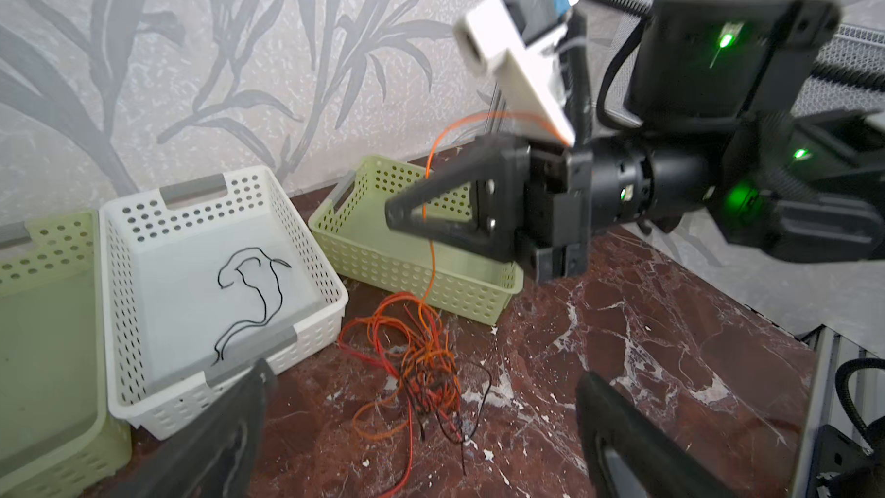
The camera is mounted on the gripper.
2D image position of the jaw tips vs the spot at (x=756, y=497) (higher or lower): higher
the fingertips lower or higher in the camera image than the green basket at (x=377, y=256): lower
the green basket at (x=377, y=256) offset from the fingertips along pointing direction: 11.7 inches
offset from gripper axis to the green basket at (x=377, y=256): left 2.0 inches, down 6.4 inches
